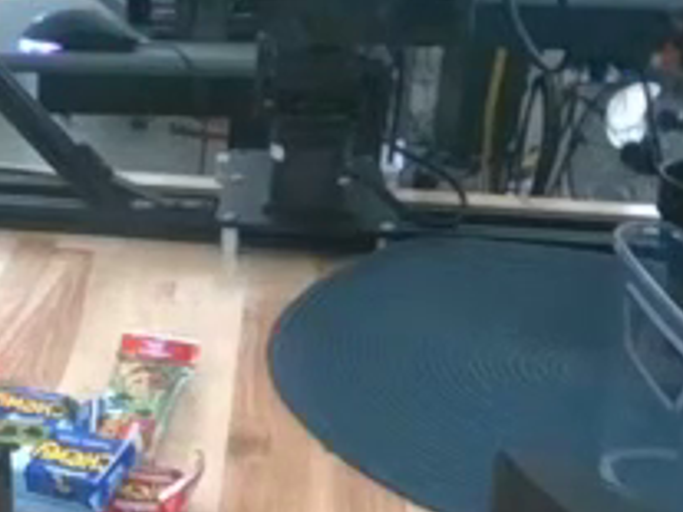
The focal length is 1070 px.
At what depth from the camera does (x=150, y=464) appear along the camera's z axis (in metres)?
0.446

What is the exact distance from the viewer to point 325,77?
28.69 inches

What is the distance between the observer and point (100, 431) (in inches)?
17.93

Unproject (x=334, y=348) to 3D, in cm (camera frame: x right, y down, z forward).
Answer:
(-0.6, 5.1, 60.1)

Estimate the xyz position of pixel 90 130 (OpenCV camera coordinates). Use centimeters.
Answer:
(-26.9, -13.4, 112.6)

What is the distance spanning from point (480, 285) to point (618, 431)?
207mm

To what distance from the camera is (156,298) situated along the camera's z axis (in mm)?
652

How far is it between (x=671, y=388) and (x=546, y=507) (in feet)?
1.130

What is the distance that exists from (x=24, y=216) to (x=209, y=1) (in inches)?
10.34

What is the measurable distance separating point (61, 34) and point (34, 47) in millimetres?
38

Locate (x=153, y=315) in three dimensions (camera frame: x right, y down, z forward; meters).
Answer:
(-0.113, 0.035, 0.629)

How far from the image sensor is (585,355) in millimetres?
623

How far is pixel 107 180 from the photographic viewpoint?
30.05 inches

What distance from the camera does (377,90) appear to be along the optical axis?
0.747 metres

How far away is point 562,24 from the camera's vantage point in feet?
4.240

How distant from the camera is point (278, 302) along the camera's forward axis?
2.177 feet

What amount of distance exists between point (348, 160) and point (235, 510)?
37.2 cm
